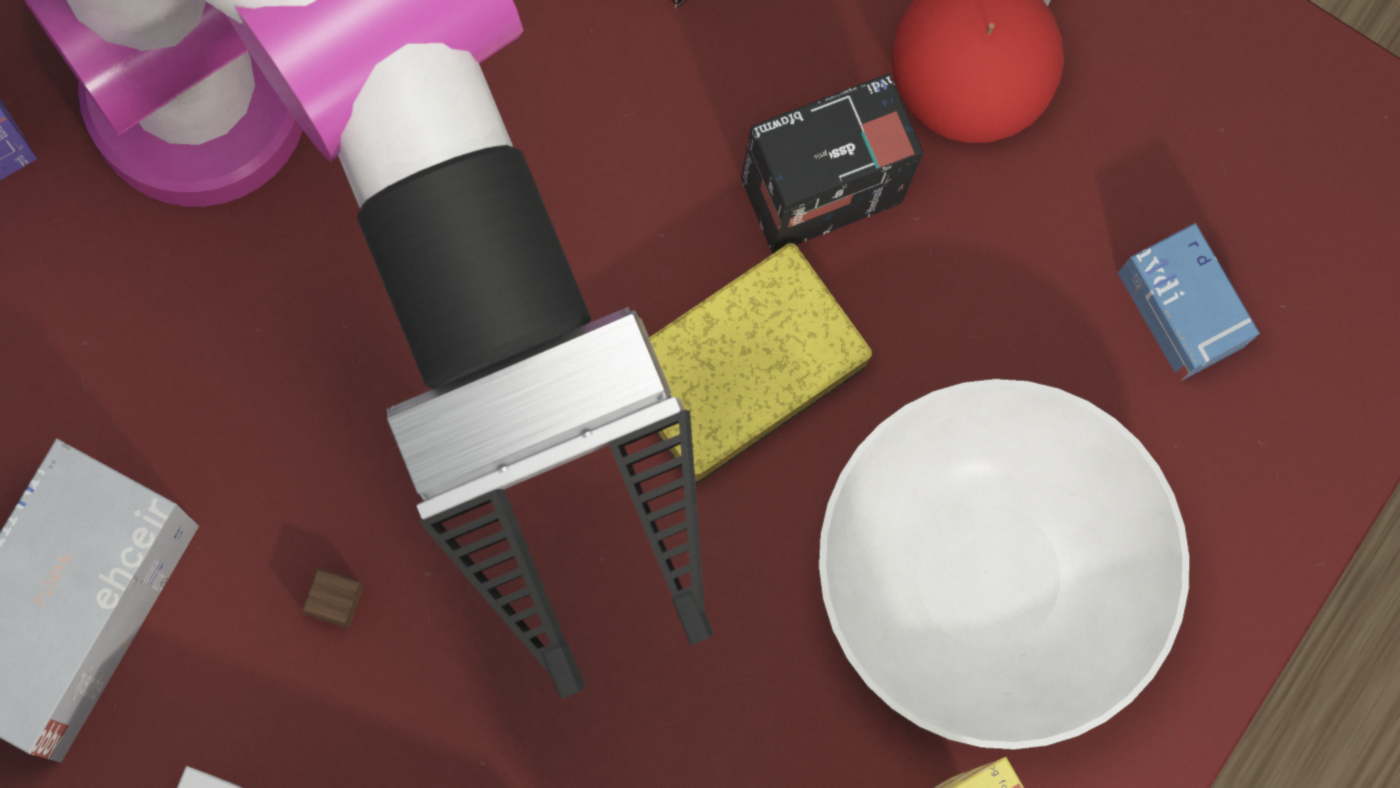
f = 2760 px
The distance from the camera to the sponge near 756,357 is 131cm.
From where the picture was taken, the bowl near 1004,564 is about 132cm away.
The distance between the lens and the box near 1187,302 is 131cm.
In camera coordinates, the spot at 334,238 has a depth of 134cm.
The segment joining the sponge near 756,357 and the bowl near 1004,564 has a length of 15cm.
